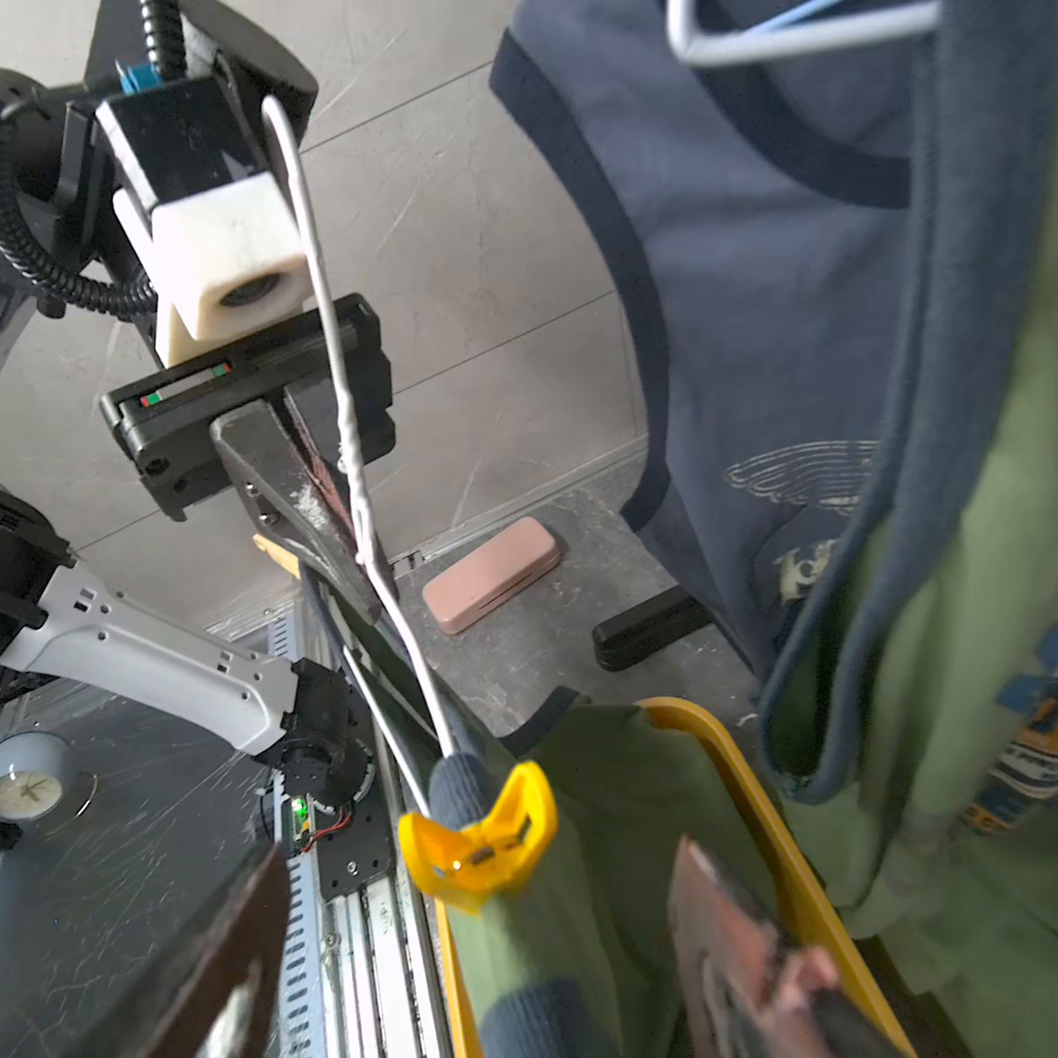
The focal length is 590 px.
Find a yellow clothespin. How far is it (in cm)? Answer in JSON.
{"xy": [462, 865], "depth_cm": 11.6}
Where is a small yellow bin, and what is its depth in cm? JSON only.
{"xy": [803, 905], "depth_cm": 38.4}
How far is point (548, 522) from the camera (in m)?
0.75
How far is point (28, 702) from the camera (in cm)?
82.8
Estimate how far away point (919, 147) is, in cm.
11.2
